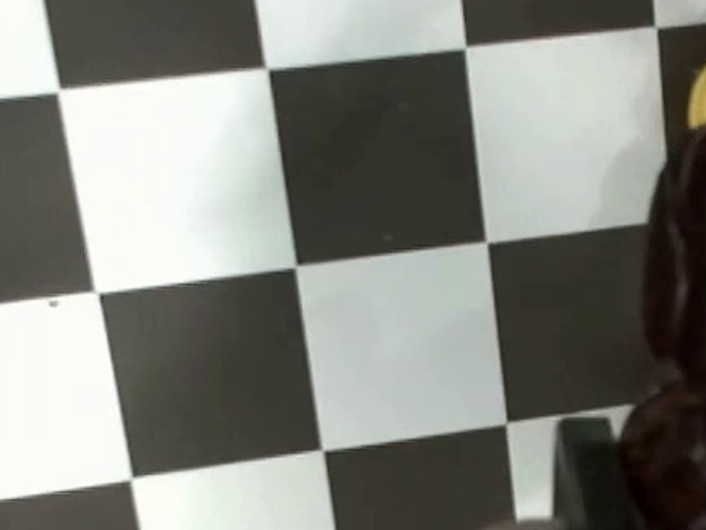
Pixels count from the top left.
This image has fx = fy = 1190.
Query: Give me the depth of the surface at (x=96, y=268).
Result: about 24.4cm
Query: Which lies at the greater depth: the surface at (x=246, y=477) or the surface at (x=679, y=294)?
Result: the surface at (x=246, y=477)
Query: For this image, determine the depth of the surface at (x=567, y=341).
Result: about 25.0cm
Query: Give an estimate of the distance between the surface at (x=86, y=151) and the surface at (x=96, y=268).
Result: about 2.3cm
Query: Please report the distance between the lens and the surface at (x=199, y=104).
Result: about 24.1cm
